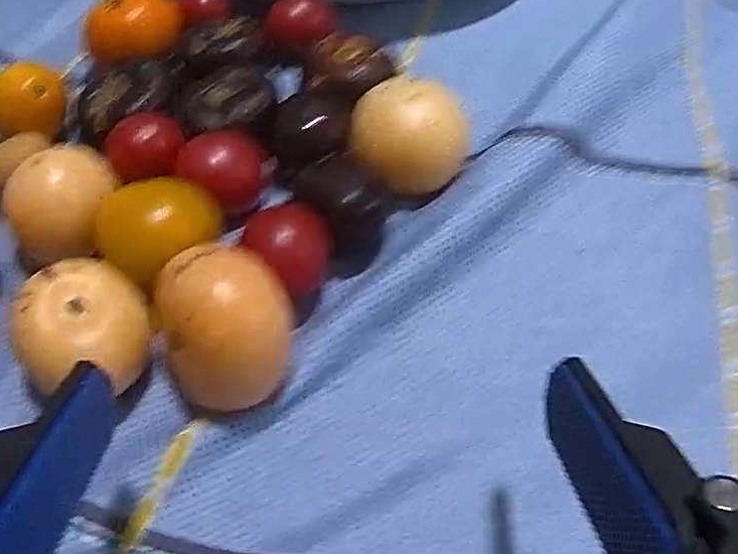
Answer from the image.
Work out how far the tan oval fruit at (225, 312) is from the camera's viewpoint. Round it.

About 14 centimeters.

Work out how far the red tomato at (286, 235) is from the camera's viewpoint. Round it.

About 18 centimeters.

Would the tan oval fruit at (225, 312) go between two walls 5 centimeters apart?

Yep.

